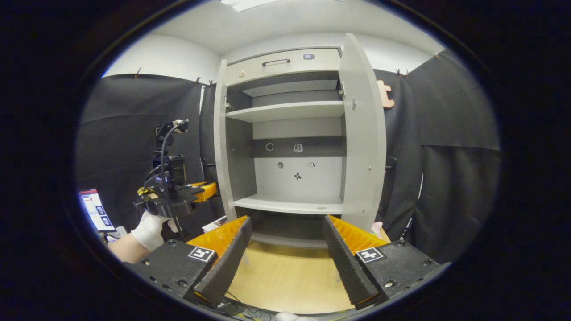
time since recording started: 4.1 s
Estimate the camera's range to the shoe cabinet at column 285, row 147.
=> 84.7 cm
How far is point column 246, row 164 from where the picture was taken?
=> 78.7 cm
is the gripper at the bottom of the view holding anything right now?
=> no, its jaws are open with nothing between them.
What's the camera depth reading for point column 321, row 146?
=> 79.0 cm
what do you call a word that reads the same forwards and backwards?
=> a palindrome
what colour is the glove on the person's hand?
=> white
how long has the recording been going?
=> it's been going for 4.1 seconds.
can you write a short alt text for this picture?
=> a fisheye view from a gripper facing an open cabinet with shelves, with a gloved hand and another device off to the left.
